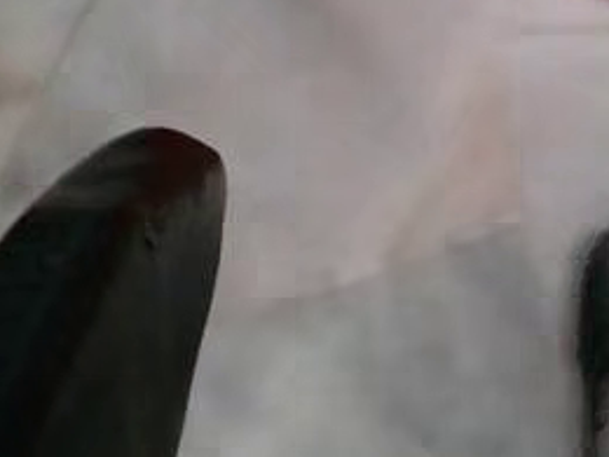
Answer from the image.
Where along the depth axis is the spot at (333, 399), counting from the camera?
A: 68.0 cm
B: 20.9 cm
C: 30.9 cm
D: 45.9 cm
A
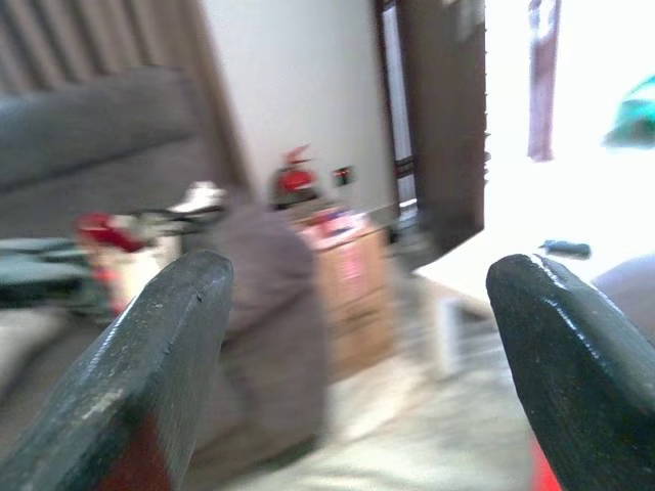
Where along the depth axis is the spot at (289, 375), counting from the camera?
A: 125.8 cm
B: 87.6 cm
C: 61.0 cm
B
